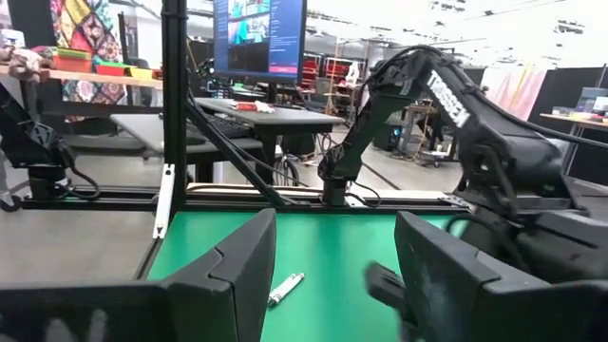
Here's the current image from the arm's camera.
Work out how far the spot at pixel x=451, y=185 is from the camera's viewpoint. In m, please.
3.717 m

Work out how far the spot at pixel x=176, y=186 is from the camera's viewpoint. In m, please.
0.636 m

Work out how far the spot at pixel x=582, y=84 is from the camera's viewpoint. In m, please.
4.186 m

Work out how far the spot at pixel x=550, y=106 is from the camera's viewpoint. In m, please.
4.522 m

Work out how far the spot at pixel x=296, y=239 is from the camera's viewpoint. In m, please.
0.602 m

Work out how far the spot at pixel x=371, y=87 is from the camera's viewpoint. In m, please.
0.519 m

